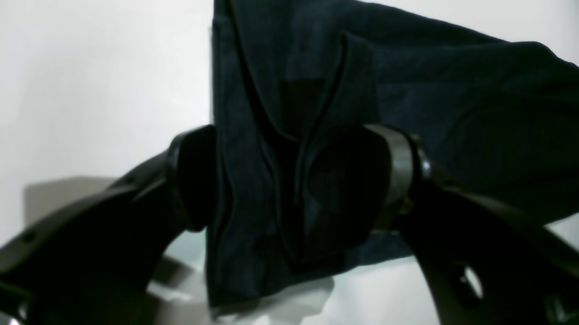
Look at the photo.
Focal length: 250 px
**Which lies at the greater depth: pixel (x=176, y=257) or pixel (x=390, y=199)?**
pixel (x=176, y=257)

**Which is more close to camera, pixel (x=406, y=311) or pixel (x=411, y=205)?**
pixel (x=411, y=205)

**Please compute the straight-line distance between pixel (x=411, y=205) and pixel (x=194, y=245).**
about 94 mm

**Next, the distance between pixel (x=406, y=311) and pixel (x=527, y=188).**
about 115 mm

